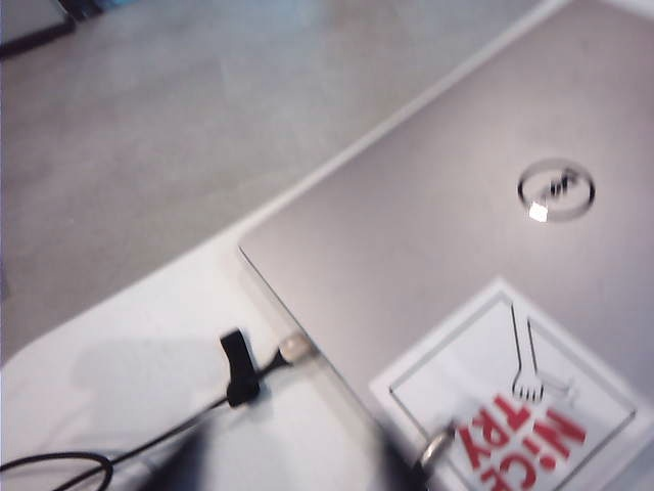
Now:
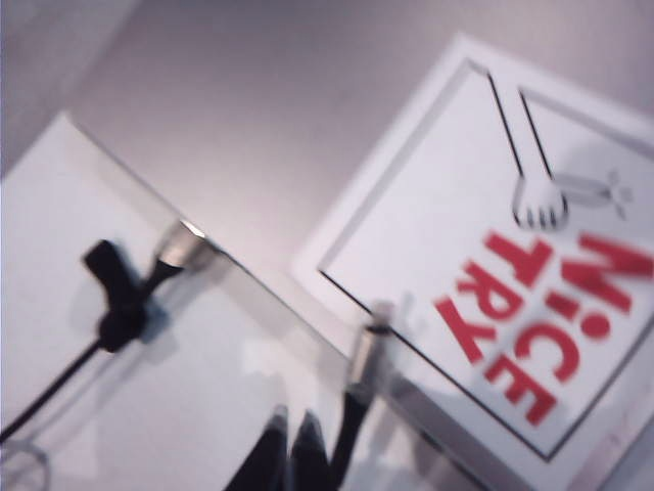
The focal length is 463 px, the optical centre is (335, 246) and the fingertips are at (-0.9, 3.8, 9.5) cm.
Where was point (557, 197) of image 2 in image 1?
[538, 385]
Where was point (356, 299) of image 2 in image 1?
[409, 413]
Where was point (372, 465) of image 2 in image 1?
out of view
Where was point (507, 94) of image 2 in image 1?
[520, 319]
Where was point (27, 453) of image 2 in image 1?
[143, 464]
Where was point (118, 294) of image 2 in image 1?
[240, 369]
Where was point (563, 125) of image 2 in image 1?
[548, 346]
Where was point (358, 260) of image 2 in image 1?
[415, 390]
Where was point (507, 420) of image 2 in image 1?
out of view
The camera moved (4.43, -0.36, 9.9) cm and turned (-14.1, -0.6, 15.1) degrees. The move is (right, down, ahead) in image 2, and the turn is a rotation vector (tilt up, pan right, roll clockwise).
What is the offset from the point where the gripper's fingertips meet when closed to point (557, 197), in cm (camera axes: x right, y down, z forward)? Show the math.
Match in image 1: (538, 385)
Lens distortion: small, but there's too little parallax to triangulate reliably
Depth ≈ 12.3 cm
Right of the camera = (x − centre x) × depth / focal length = (557 − 335) × 12.3 / 463 = 5.9 cm
Down from the camera = (y − centre y) × depth / focal length = (197 − 246) × 12.3 / 463 = -1.3 cm
Offset = (right, down, depth) − fingertips = (5.9, -1.3, 12.3) − (-0.9, 3.8, 9.5) = (6.8, -5.1, 2.8) cm
If I closed now, would that point be between the fingertips? no
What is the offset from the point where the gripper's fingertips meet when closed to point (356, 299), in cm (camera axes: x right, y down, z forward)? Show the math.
Match in image 1: (409, 413)
Lens distortion: small
Corrected for the turn = (409, 413) rotated by (14.1, 0.6, -15.1) degrees = (435, 270)
Disparity in x = 435 − 356 = 79 px
Pixels from centre = 435 − 335 = 100 px
Depth = (focal length × move right − pixels from centre × move ahead) / disparity = (463 × 4.43 − 100 × 9.9) / 79 = (2051.09 − 990) / 79 = 1061.09 / 79 = 13.4 cm
Right of the camera = (x − centre x) × depth / focal length = (356 − 335) × 13.4 / 463 = 0.6 cm
Down from the camera = (y − centre y) × depth / focal length = (299 − 246) × 13.4 / 463 = 1.5 cm
Offset = (right, down, depth) − fingertips = (0.6, 1.5, 13.4) − (-0.9, 3.8, 9.5) = (1.5, -2.3, 3.9) cm
If I closed now, would that point be between the fingertips? no
